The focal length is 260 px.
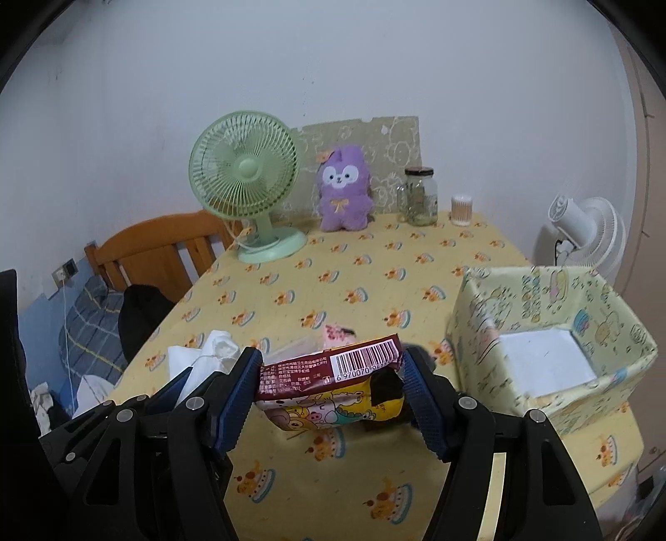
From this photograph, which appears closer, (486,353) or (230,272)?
(486,353)

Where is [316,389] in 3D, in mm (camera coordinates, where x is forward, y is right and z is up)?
(103, -6, -44)

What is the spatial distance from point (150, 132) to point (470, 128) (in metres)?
1.01

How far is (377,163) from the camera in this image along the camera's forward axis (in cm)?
63.6

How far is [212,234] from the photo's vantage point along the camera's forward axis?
30.94 inches

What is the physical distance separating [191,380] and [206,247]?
768 millimetres

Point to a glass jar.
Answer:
[418,196]

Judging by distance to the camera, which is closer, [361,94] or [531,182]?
[361,94]

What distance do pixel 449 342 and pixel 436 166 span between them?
1.780ft

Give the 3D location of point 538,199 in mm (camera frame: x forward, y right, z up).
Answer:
(595, 674, 285)

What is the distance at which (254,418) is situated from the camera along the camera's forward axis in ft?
0.77

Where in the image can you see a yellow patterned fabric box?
[554, 333]

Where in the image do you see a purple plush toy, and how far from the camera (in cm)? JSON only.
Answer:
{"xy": [344, 187], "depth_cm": 58.5}

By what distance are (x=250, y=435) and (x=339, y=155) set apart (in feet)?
2.07

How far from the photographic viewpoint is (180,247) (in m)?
0.82

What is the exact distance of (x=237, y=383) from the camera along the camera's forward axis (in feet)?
0.28

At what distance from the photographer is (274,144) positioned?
1.379 ft

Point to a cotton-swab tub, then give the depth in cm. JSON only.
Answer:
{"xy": [462, 210], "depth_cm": 55.3}

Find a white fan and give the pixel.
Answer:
[587, 233]

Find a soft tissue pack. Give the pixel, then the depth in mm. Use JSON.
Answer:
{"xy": [333, 387], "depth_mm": 104}

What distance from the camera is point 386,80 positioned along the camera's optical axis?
1.639 feet

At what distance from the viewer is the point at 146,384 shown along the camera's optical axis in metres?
0.28

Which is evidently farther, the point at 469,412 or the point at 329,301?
the point at 329,301
